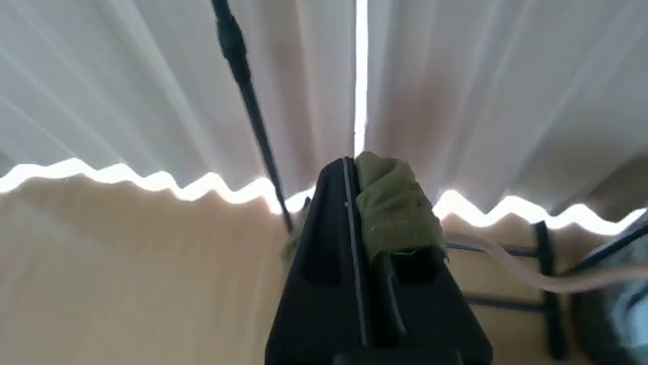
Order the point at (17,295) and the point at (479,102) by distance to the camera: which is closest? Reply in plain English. Looking at the point at (17,295) and the point at (479,102), what sits nearer the lens is the point at (479,102).
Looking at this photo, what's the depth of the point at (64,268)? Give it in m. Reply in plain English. The depth of the point at (64,268) is 1.186 m.
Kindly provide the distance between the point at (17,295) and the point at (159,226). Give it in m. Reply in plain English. Measured point to point, the point at (17,295) and the point at (159,226) are 0.466 m apart.
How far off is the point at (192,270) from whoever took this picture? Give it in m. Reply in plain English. From the viewpoint of this photo, the point at (192,270) is 1.146 m away.
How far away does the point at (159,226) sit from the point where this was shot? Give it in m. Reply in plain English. The distance from the camera to the point at (159,226) is 1.227 m.
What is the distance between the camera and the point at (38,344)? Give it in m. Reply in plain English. The camera sees the point at (38,344) at a depth of 1.069 m.
